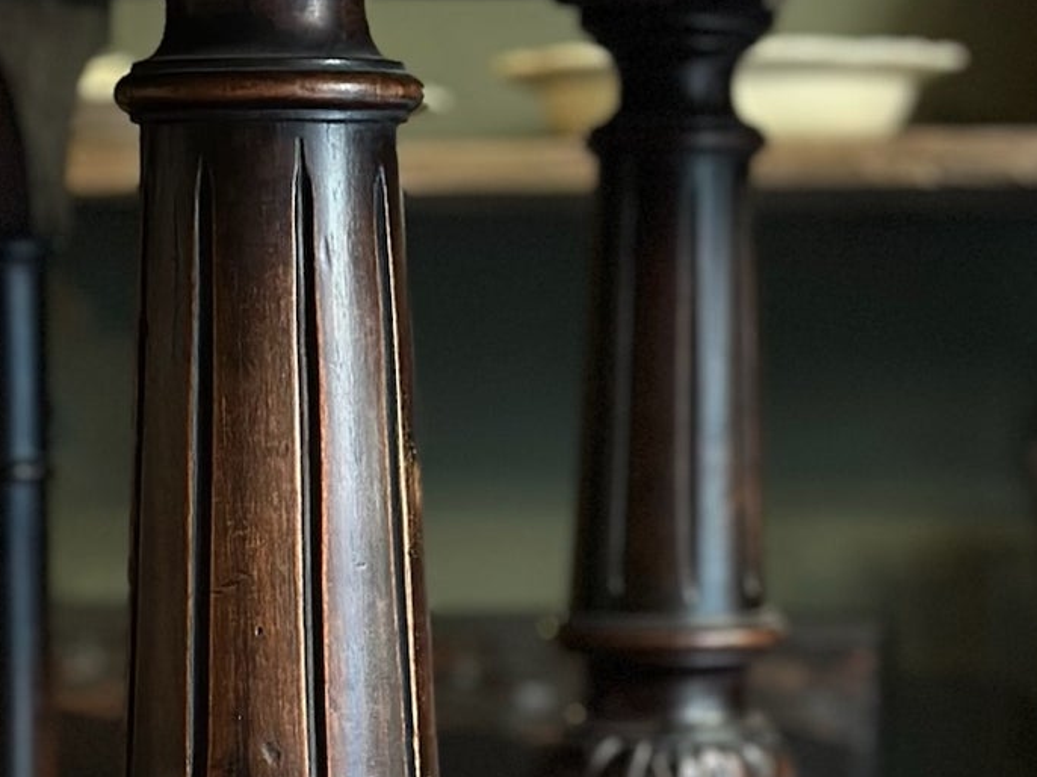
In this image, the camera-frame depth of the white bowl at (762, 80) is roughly 3.31 m.
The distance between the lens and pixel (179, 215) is 1.42 m.
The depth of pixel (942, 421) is 3.60 m.
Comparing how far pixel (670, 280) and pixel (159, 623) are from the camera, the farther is pixel (670, 280).
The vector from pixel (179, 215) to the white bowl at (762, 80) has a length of 1.94 m.
